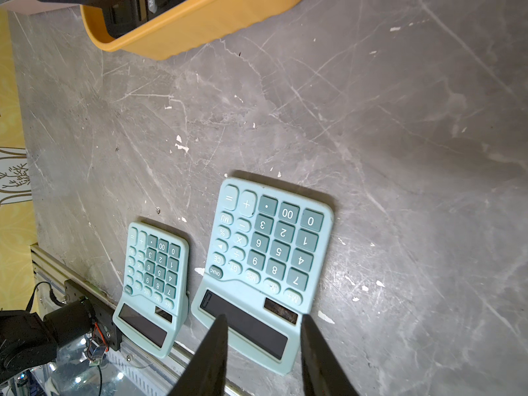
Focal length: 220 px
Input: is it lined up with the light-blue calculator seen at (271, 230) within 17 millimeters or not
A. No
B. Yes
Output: A
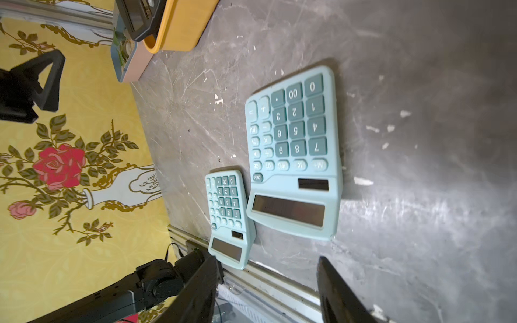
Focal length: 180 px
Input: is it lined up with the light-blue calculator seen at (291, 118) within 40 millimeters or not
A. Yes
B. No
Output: B
